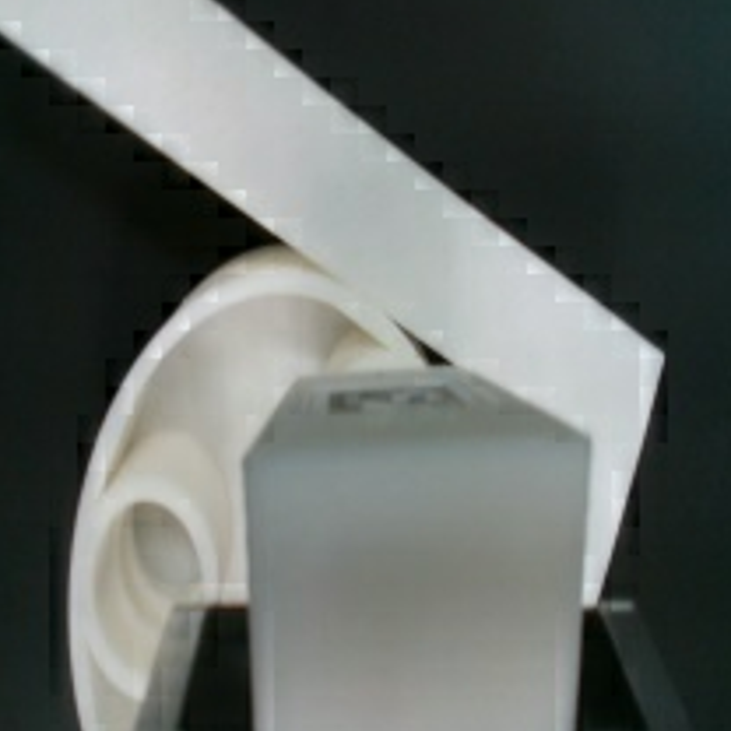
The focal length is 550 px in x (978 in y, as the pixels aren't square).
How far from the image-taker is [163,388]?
5.81 inches

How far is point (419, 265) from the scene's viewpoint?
0.126 m

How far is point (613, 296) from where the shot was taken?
6.36 inches

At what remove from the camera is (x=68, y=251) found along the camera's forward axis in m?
0.147

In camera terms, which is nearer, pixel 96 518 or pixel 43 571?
pixel 96 518

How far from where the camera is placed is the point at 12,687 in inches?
6.39

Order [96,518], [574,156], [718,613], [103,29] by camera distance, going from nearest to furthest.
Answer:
[103,29] < [96,518] < [574,156] < [718,613]

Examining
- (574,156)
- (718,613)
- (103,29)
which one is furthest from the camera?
(718,613)

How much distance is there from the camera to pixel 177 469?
140 millimetres

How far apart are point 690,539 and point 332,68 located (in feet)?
0.447

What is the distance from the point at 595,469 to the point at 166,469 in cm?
10.6

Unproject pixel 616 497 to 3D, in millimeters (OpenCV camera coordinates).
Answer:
(62, 18, 138)

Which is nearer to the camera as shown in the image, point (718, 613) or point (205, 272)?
point (205, 272)

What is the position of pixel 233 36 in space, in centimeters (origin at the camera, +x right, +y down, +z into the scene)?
(-2.8, -3.9, 11.6)

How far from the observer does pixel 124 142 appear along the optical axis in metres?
0.144

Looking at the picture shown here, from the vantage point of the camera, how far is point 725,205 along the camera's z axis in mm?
161

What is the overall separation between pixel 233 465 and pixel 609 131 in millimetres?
117

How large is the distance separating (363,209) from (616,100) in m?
0.079

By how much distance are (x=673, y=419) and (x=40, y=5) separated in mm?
176

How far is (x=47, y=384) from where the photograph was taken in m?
0.151

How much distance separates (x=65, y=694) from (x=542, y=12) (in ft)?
0.571

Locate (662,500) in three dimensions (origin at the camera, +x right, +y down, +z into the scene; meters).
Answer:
(0.091, 0.023, 0.172)

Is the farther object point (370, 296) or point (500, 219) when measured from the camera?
point (500, 219)
